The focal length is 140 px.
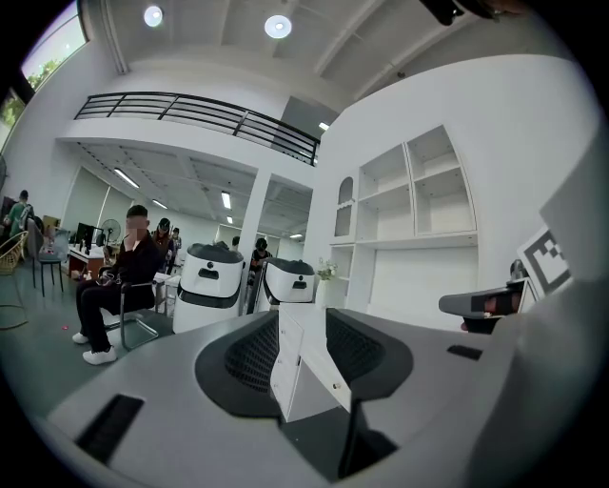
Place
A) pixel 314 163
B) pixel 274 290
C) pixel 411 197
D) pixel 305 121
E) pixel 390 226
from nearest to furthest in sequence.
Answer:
pixel 411 197, pixel 390 226, pixel 274 290, pixel 314 163, pixel 305 121

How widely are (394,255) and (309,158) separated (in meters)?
2.615

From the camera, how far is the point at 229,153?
1.856m

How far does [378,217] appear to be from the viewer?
3.658 feet

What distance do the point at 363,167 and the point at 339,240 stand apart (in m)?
0.645

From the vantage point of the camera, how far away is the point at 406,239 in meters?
0.655

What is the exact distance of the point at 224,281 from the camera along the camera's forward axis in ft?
3.620

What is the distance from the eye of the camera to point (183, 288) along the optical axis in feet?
3.090

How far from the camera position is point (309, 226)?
7.533ft

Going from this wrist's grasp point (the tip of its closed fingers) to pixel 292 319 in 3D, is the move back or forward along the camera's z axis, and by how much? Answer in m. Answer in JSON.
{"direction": "forward", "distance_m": 0.649}

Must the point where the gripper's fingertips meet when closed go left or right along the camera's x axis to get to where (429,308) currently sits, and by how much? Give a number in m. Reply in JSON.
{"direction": "right", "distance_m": 0.707}

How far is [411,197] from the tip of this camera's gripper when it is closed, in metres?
0.836

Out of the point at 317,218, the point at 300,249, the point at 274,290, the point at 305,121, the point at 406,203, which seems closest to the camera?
the point at 406,203

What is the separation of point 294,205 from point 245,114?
94.80 inches

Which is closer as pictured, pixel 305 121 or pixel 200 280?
pixel 200 280

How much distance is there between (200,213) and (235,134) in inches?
155.31

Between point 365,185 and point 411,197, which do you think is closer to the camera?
point 411,197

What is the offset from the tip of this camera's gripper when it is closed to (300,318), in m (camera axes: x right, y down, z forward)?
(-0.031, 0.384, 0.651)

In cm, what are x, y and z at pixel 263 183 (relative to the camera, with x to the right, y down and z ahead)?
(-63.1, -89.8, 207.0)

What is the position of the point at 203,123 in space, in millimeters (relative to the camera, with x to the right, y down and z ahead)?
(-1815, -2130, 1815)

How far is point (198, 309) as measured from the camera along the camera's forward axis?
3.148ft

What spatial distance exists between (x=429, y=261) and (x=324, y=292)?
2.400ft

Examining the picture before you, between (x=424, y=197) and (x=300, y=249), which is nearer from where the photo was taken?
(x=424, y=197)

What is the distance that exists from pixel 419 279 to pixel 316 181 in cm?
222.0

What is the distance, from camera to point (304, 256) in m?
2.186

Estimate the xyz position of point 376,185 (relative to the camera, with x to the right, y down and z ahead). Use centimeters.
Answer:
(63.8, -50.2, 114.9)

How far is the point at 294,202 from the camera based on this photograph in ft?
11.919
